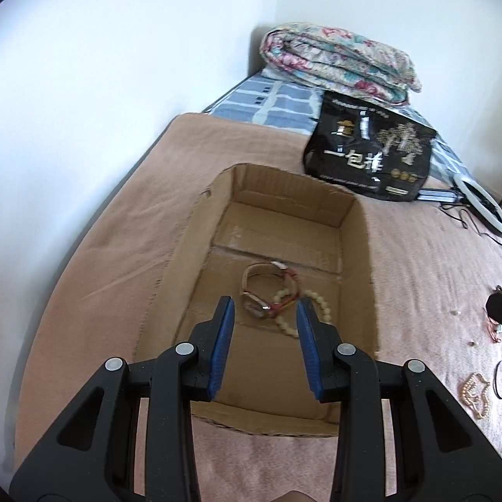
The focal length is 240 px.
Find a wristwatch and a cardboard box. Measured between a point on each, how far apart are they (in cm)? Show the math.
Wristwatch: at (263, 309), depth ~ 22.1 cm
Cardboard box: at (257, 213), depth ~ 30.6 cm
Difference across the image ~ 10.2 cm
Depth difference = 30.6 - 22.1 = 8.5 cm
Total distance = sqrt(difference across the image**2 + depth difference**2) = sqrt(10.2**2 + 8.5**2) = 13.3 cm
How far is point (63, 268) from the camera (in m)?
0.233
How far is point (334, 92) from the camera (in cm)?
29.3
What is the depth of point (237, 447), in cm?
14.8
